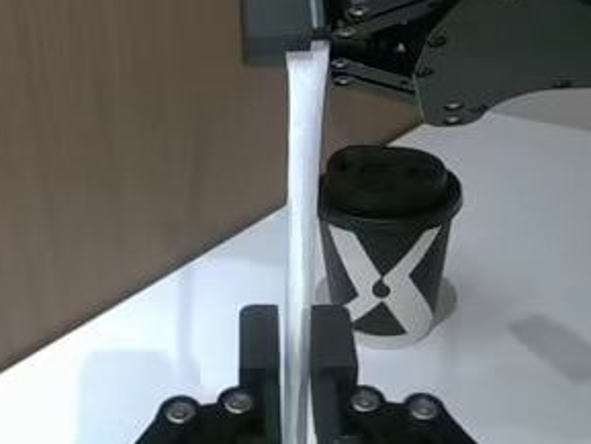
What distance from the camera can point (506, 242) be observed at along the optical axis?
623mm

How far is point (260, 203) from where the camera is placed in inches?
26.25

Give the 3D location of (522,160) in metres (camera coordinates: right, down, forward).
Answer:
(0.213, -0.059, 0.764)

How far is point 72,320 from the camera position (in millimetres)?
536

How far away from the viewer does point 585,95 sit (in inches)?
31.97

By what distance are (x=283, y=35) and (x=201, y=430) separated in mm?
99

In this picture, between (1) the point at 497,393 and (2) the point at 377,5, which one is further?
(1) the point at 497,393

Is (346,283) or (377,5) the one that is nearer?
(377,5)

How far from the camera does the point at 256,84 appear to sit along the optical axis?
62.1 cm

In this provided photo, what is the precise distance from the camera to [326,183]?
47.3 centimetres

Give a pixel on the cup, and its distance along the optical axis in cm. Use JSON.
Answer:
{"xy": [391, 258], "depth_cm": 46.3}

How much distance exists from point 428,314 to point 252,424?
35.2cm

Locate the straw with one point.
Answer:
(301, 176)

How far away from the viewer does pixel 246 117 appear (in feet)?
2.044

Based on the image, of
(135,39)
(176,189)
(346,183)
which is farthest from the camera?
(176,189)

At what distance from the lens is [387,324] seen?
0.494 metres

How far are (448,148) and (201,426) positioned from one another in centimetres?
67.0

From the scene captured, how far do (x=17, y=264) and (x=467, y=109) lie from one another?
333 millimetres

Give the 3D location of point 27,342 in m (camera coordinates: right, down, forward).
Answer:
(-0.170, 0.076, 0.509)
